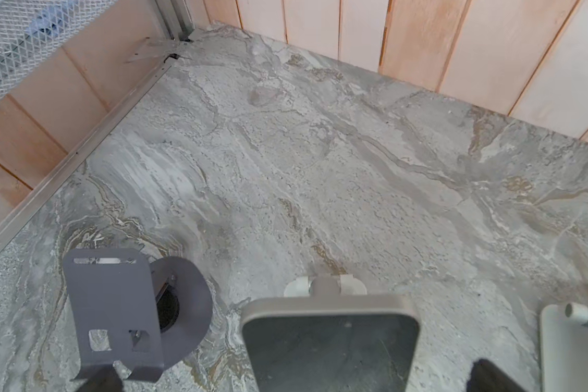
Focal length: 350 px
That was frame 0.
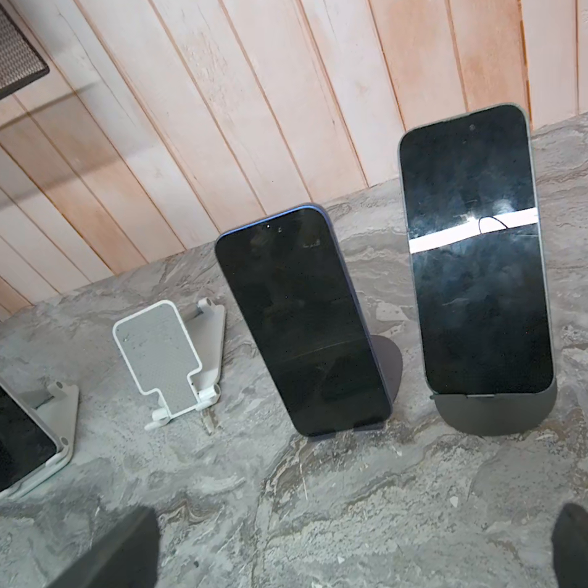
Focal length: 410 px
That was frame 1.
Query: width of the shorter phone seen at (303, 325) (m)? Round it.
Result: around 0.07m
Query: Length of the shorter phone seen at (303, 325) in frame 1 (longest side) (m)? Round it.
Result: around 0.15m
